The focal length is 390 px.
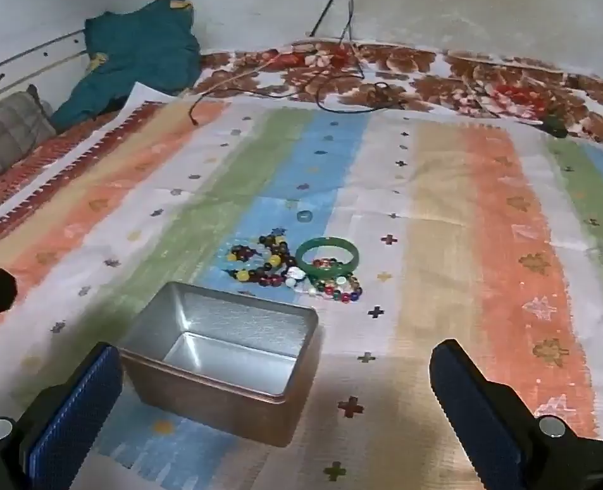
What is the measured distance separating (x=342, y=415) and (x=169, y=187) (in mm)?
464

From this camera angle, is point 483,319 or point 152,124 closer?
point 483,319

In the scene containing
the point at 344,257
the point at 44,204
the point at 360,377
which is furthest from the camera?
the point at 44,204

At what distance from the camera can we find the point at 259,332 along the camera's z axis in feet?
1.107

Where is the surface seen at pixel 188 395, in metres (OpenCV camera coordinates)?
(-0.084, 0.113, 0.267)

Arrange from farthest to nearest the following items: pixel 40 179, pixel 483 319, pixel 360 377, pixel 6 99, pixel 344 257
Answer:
pixel 6 99, pixel 40 179, pixel 344 257, pixel 483 319, pixel 360 377

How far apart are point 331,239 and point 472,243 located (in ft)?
0.592

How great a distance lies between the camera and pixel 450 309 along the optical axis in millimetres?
379

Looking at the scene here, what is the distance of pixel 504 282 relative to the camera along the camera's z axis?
1.322 feet

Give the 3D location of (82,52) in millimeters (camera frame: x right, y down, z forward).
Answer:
(-762, -679, 1089)

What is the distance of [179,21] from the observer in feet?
3.613

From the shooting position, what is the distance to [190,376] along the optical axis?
255mm

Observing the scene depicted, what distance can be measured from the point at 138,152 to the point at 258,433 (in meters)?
0.648

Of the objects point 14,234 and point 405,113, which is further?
point 405,113

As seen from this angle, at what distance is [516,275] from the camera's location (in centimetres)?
40.9

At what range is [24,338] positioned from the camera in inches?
13.84

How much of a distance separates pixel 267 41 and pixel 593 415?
4.109 feet

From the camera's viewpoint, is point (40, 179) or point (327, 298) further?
point (40, 179)

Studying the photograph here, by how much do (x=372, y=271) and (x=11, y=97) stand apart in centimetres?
104.1

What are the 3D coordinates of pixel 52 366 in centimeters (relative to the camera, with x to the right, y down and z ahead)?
(-25.2, 12.5, 32.3)

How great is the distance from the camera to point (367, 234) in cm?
48.1

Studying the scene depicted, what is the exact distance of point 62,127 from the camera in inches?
35.26

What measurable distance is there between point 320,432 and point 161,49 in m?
1.151
